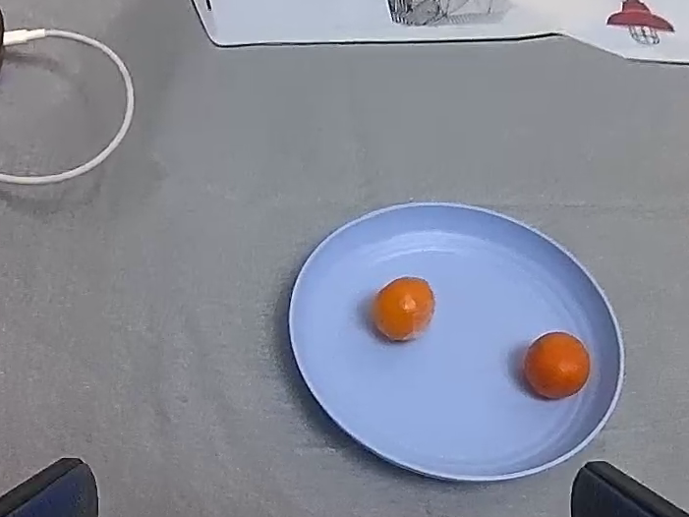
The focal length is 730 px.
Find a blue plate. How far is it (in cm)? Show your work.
Position in the image: (363, 409)
Opposite edges: (289, 304), (622, 382)
Span in the image = sqrt((622 - 289)^2 + (382 - 304)^2) = 342 px
True span: about 19.9 cm
Depth = focal length * true span / span in the image = 730 * 19.9 / 342 = 42.5 cm
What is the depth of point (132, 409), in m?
0.34
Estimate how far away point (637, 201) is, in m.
0.53
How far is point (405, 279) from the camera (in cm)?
42.6
